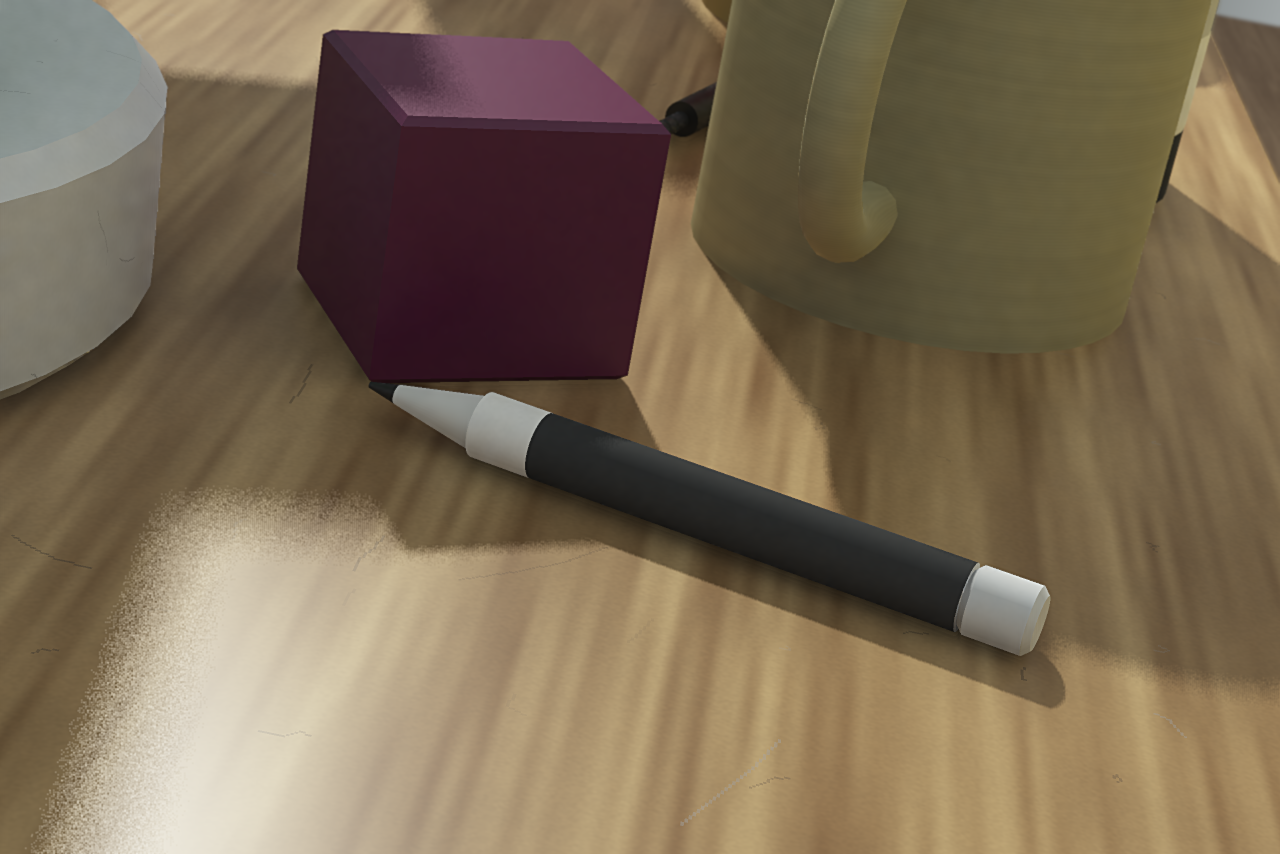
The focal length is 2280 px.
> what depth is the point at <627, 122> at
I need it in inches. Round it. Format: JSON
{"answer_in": 13}
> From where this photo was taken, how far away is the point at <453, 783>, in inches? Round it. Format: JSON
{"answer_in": 10}
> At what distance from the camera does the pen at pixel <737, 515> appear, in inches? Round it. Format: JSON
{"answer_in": 12}
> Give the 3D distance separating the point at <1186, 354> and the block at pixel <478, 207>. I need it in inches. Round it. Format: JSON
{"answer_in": 6}
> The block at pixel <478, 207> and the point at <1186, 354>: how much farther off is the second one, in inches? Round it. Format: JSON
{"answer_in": 3}
